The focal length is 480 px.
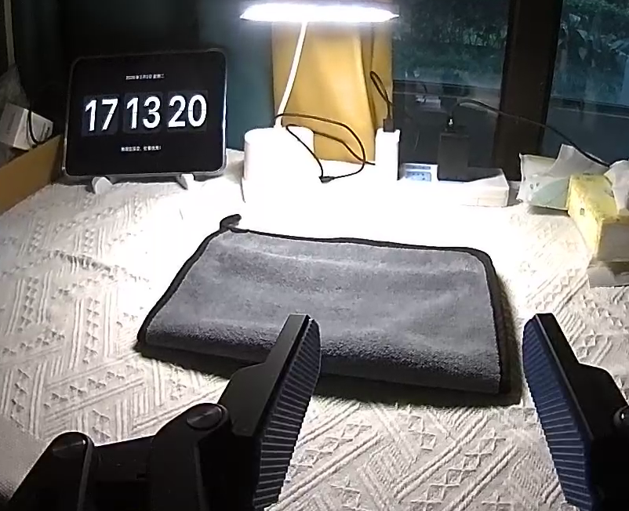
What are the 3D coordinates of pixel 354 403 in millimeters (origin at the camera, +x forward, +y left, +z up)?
(347, -26, -110)

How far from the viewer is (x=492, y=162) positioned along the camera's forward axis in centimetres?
69.3

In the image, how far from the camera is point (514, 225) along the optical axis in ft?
1.83

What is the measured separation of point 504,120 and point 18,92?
2.483 feet

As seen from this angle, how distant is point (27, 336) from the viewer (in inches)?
15.77

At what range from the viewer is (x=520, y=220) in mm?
565

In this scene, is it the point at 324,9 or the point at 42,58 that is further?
the point at 42,58

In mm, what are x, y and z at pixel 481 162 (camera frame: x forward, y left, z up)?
(683, -248, 138)

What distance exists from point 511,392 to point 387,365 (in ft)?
0.32

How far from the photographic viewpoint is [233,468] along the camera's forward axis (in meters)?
0.08

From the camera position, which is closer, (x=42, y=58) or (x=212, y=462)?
(x=212, y=462)

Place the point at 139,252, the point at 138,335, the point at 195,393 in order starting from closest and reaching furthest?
1. the point at 195,393
2. the point at 138,335
3. the point at 139,252

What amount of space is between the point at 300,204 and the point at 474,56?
43.2cm

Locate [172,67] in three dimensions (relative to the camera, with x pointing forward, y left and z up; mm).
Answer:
(656, 221, 265)

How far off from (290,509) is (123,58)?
643 millimetres

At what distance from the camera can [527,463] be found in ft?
0.93

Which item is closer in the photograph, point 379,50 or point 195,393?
point 195,393

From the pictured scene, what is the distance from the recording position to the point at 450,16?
0.73 metres

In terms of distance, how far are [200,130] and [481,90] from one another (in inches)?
18.71

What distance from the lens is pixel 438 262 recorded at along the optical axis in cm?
48.3

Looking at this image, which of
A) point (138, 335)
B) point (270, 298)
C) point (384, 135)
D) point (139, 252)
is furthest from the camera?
point (384, 135)

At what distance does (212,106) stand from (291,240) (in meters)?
0.27

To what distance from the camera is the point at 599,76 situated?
7.642 feet
